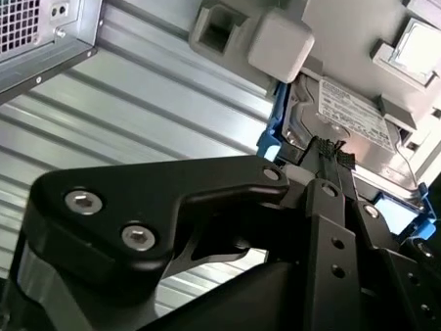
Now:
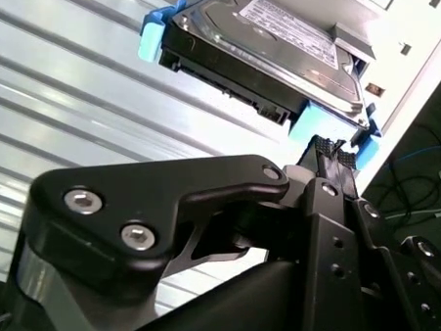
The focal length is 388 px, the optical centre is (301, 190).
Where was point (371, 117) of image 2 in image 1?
[424, 196]
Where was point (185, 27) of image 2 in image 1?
[291, 142]
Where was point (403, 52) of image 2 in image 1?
[436, 115]
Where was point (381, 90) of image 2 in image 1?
[416, 145]
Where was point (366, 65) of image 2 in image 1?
[408, 134]
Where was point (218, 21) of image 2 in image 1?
[308, 125]
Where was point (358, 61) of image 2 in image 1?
[402, 131]
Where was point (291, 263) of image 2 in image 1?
on the gripper
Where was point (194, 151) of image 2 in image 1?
hidden
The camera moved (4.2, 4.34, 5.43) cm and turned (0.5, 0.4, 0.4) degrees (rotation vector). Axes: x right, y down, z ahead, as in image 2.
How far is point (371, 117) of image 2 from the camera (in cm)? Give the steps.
In image 1: (424, 196)
Lens distortion: small
Without the rotation = (424, 196) rotated by (-0.5, -0.4, -0.4) degrees = (421, 199)
Parallax in y = 199 - 117 = 82 px
Pixels from centre = 199 - 190 = 9 px
Depth = (focal length * move down - pixels from centre * move ahead) / parallax = (388 * 4.34 - 9 * 5.43) / 82 = (1683.92 - 48.87) / 82 = 1635.05 / 82 = 19.9 cm
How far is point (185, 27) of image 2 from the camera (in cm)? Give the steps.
In image 1: (291, 142)
Lens distortion: small
Without the rotation = (291, 142) rotated by (-0.5, -0.4, -0.4) degrees = (288, 146)
Parallax in y = 146 - 27 = 119 px
Pixels from centre = 146 - 190 = -44 px
Depth = (focal length * move down - pixels from centre * move ahead) / parallax = (388 * 4.34 - (-44) * 5.43) / 119 = (1683.92 - (-238.92)) / 119 = 1922.84 / 119 = 16.2 cm
